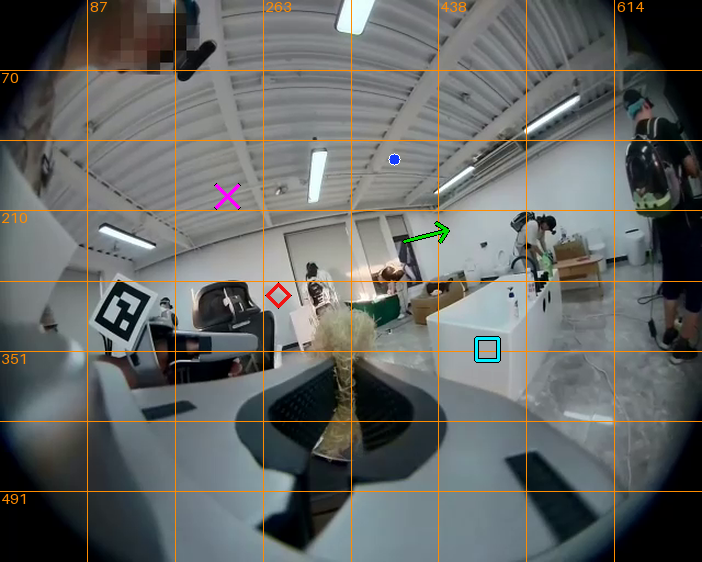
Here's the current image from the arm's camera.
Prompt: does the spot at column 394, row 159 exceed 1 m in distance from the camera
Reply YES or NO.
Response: YES.

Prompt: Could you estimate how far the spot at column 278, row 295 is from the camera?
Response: I'd say 3.46 m.

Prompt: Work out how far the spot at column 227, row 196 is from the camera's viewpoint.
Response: 2.23 m or so.

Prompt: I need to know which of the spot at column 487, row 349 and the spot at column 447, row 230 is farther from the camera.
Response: The spot at column 447, row 230 is deeper.

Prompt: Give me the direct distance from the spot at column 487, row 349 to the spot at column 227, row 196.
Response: Close to 3.63 m.

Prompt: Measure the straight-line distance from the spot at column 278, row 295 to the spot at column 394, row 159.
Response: Just about 3.58 m.

